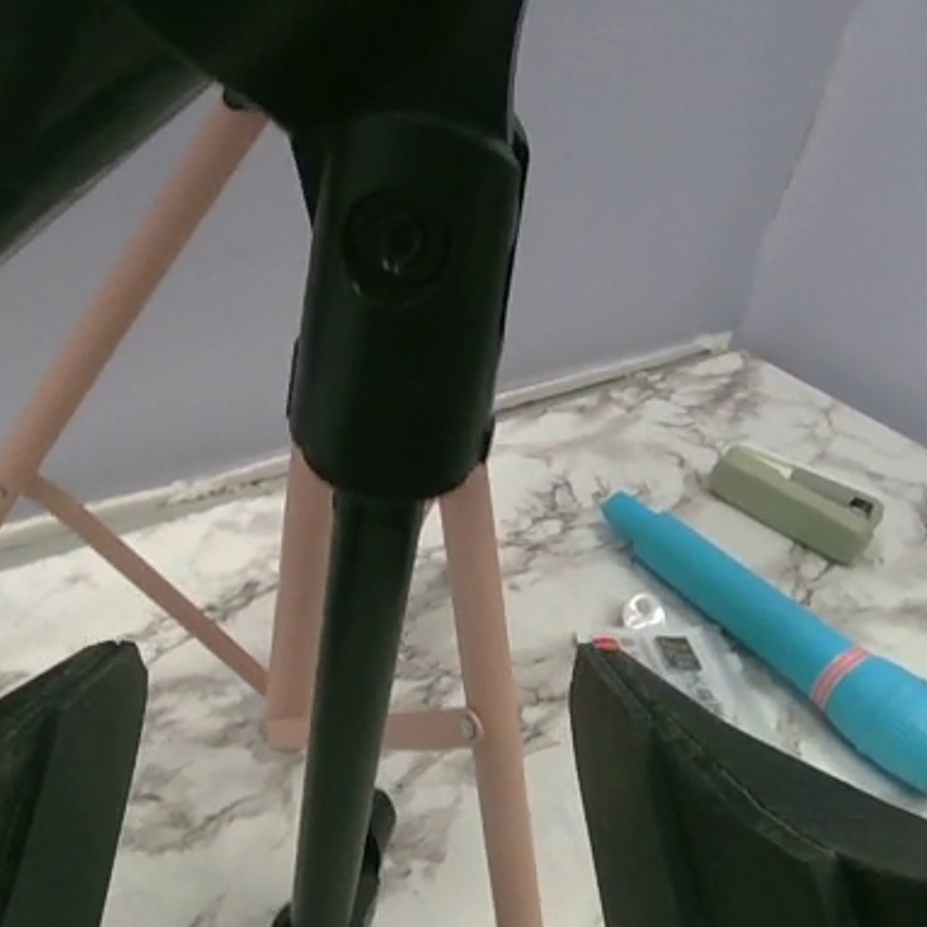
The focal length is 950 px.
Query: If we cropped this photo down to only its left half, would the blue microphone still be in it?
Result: no
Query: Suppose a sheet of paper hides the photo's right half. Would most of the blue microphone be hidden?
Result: yes
